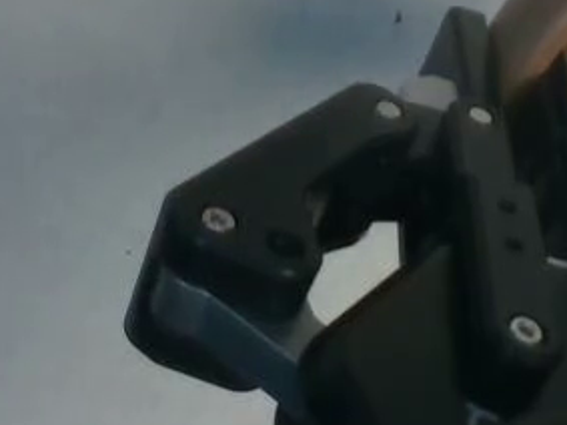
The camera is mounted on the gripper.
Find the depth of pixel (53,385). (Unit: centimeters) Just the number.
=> 40.6
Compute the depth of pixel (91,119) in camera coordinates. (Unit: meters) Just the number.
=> 0.352
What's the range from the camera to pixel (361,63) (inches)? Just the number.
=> 14.1
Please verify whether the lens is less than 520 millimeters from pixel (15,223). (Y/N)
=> Y
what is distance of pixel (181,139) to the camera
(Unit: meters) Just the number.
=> 0.361
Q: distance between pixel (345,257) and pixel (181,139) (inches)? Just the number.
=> 2.8
